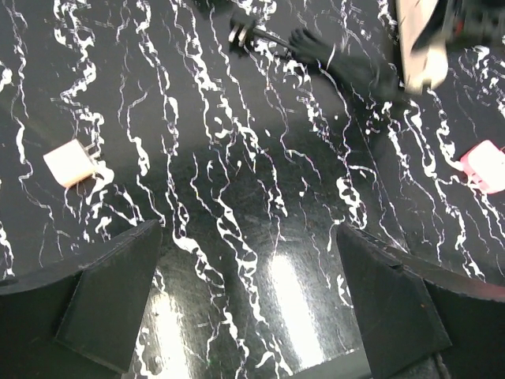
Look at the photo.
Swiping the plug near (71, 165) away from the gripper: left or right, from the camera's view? left
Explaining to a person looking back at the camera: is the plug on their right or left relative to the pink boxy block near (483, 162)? right
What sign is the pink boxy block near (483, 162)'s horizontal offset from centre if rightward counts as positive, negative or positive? positive
